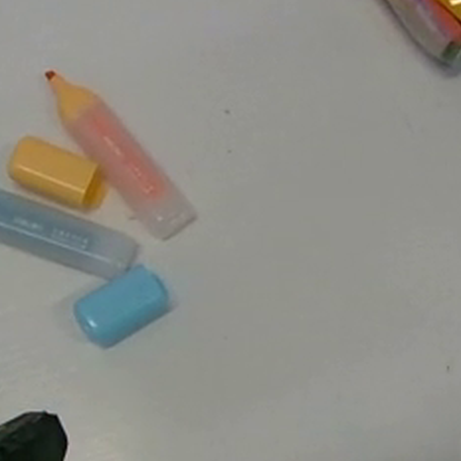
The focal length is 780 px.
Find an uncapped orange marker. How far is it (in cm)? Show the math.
Location: (125, 163)
Endpoints: (48, 71), (179, 230)
Size in the image = √((179 − 48)² + (230 − 71)²) = 206 px
Real size ≈ 10.5 cm
Distance from the camera = focal length × real size ÷ size in the image = 780 × 10.5 ÷ 206 = 39.8 cm
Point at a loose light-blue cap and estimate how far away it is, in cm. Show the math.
Location: (123, 305)
Endpoints: (83, 329), (163, 281)
Size in the image = √((163 − 83)² + (329 − 281)²) = 93 px
Real size ≈ 4.3 cm
Distance from the camera = focal length × real size ÷ size in the image = 780 × 4.3 ÷ 93 = 36.1 cm
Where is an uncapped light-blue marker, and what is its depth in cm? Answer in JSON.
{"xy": [38, 230], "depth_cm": 36.5}
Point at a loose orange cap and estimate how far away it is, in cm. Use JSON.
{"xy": [56, 173], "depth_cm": 37.0}
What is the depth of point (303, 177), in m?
0.413
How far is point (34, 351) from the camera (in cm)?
36.6
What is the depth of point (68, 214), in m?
0.373
